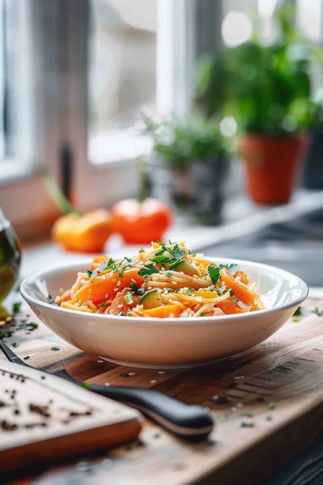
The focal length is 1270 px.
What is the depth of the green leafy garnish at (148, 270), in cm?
116.4
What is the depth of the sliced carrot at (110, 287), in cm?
114.6
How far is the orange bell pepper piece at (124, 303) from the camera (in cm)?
110.8
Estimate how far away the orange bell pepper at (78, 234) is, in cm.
161.8
